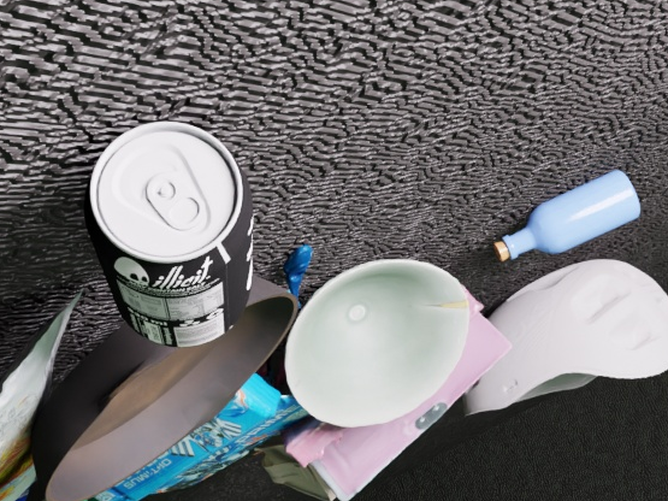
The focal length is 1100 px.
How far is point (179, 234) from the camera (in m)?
0.54
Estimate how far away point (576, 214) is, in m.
0.97
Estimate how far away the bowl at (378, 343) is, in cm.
98.7
